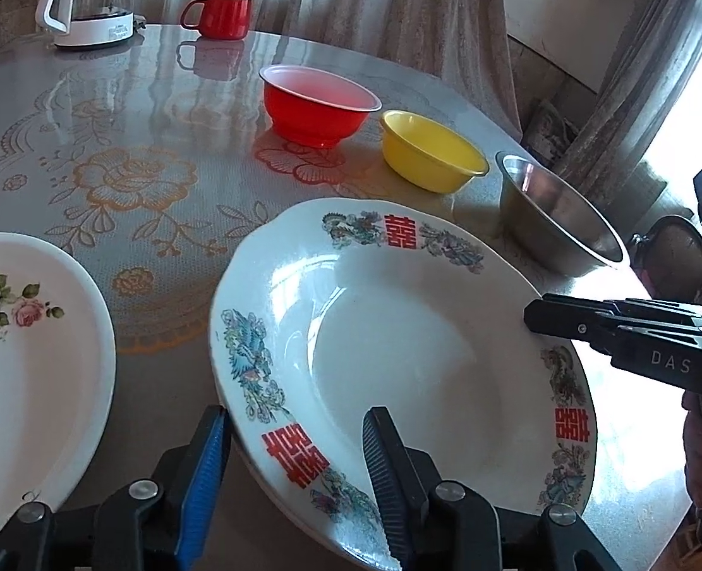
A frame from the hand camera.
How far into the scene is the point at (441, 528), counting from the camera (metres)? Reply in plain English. From where the picture was taken, the point at (441, 528) is about 0.073 m away.
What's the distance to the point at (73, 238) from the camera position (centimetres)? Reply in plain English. The camera is separated from the point at (73, 238) by 18.3 cm.
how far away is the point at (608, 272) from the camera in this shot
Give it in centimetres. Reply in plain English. Looking through the camera, the point at (608, 272) is about 42.3 cm away.
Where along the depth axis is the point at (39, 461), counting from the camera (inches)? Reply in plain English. In this image, the depth of the point at (39, 461) is roughly 3.9 in.
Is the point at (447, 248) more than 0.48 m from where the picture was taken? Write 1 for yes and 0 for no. 0
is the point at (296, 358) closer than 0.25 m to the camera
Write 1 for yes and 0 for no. 1
